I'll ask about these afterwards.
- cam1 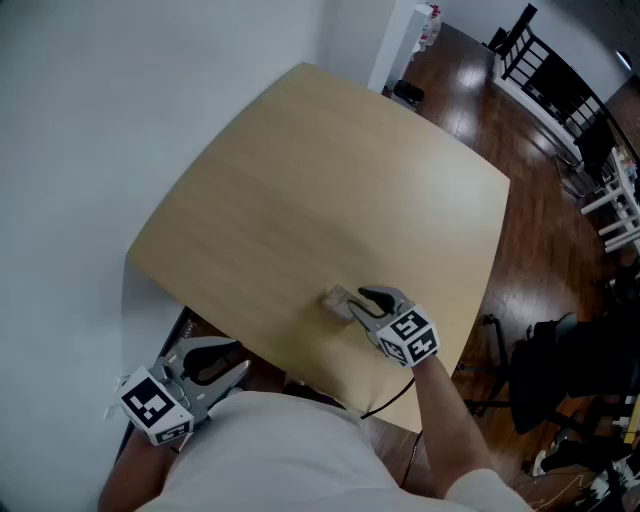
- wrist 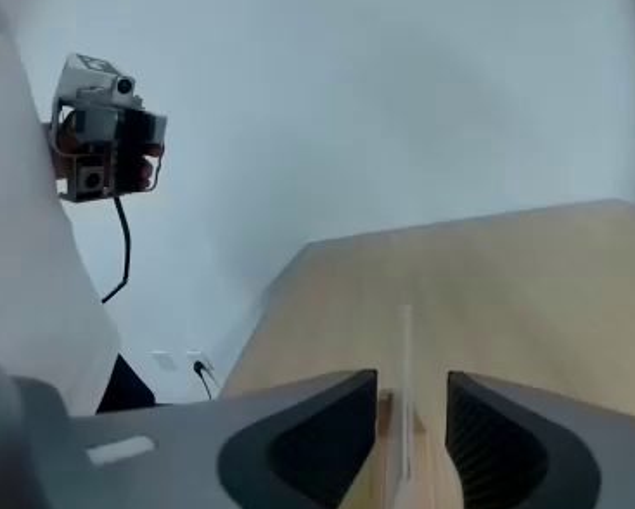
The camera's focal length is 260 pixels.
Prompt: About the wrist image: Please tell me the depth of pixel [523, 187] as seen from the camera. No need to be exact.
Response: About 53 centimeters

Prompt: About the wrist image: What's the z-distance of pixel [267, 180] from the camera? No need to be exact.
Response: About 69 centimeters

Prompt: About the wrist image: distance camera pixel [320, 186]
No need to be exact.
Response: About 66 centimeters

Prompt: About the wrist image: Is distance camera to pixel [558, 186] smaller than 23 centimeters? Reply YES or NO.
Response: NO

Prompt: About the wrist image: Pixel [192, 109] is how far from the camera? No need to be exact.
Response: About 67 centimeters

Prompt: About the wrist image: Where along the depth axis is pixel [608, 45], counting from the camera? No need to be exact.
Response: About 30 centimeters

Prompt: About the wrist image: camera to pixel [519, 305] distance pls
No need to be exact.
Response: About 28 centimeters

